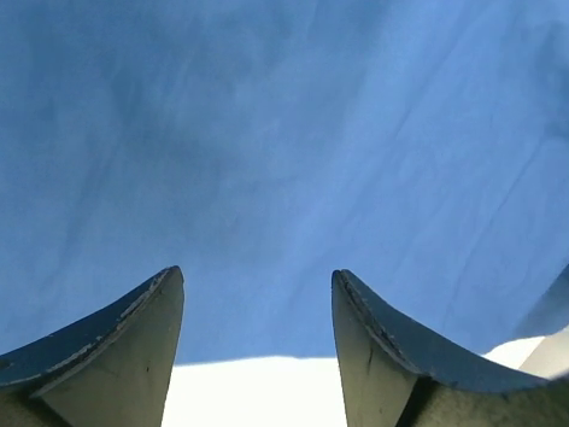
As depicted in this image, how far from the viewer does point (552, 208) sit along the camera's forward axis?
39.5 centimetres

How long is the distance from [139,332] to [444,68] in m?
0.213

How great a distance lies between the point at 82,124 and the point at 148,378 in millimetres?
140

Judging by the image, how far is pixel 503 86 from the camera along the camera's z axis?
292mm

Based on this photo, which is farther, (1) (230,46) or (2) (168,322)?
(1) (230,46)

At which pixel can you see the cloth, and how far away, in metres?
(253, 109), 0.221 metres

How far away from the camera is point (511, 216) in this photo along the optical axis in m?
0.374

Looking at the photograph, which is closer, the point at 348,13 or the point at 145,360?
the point at 145,360

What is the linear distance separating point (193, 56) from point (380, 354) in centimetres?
16.5

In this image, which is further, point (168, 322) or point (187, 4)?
point (187, 4)

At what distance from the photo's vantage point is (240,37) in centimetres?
20.8

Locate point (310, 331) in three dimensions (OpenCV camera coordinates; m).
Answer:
(0.016, 0.075, 0.300)

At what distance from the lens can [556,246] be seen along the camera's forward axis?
428 millimetres

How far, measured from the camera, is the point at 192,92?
0.704ft

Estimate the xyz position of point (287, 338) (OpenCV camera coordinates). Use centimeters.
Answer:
(0.2, 7.6, 28.9)

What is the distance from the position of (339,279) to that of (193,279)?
13.4 centimetres

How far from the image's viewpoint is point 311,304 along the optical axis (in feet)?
0.947

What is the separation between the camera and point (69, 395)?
0.068 meters
